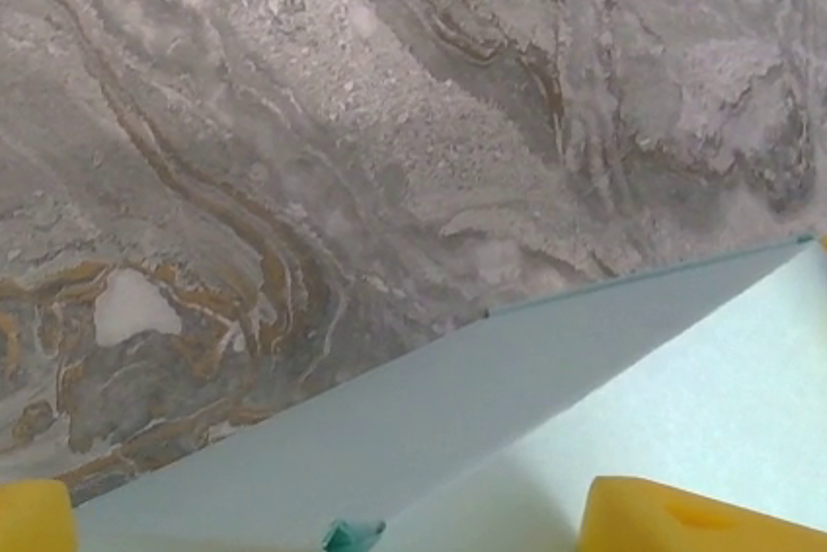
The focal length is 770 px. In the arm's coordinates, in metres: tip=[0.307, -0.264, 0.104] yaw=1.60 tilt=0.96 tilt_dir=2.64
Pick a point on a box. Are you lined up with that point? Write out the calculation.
Box: at (521, 420)
Going straight down, the gripper lands at: (326, 523)
Gap right in the image ~ 0.027 m
Gap up in the image ~ 0.013 m
Image right, in the arm's axes = (cos(yaw), sin(yaw)) = (cos(1.60), sin(1.60)) = (-0.029, 1.000)
Image up, in the arm's axes = (-sin(yaw), cos(yaw)) = (-1.000, -0.029)
Move = gap right * image right + gap up * image up = 0.027 * (-0.029, 1.000) + 0.013 * (-1.000, -0.029) = (-0.014, 0.027) m
Goal = tip + move = (0.307, -0.264) + (-0.014, 0.027) = (0.293, -0.237) m
Length of the move = sqrt((-0.014)**2 + 0.027**2) = 0.030 m
Lined up (within 0.02 m)? 0.030 >= 0.02, so no
